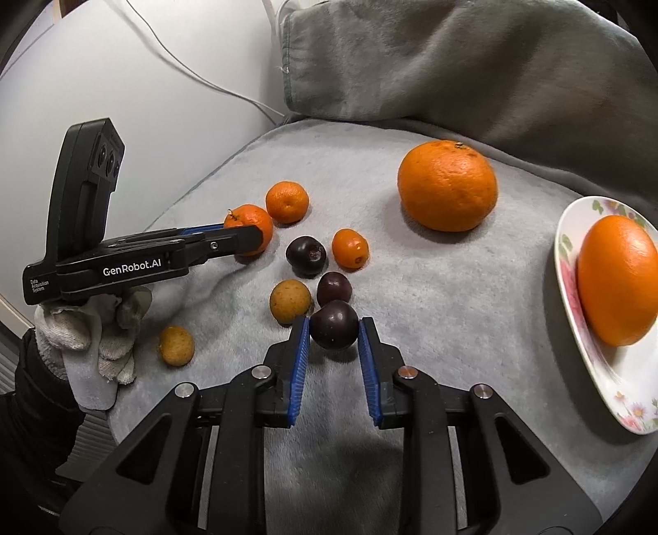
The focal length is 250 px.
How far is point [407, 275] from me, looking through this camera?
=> Maybe 15.4 centimetres.
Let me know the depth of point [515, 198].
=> About 16.8 centimetres.
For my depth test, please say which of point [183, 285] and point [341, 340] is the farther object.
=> Point [183, 285] is the more distant one.
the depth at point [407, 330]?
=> Depth: 13.2 centimetres.
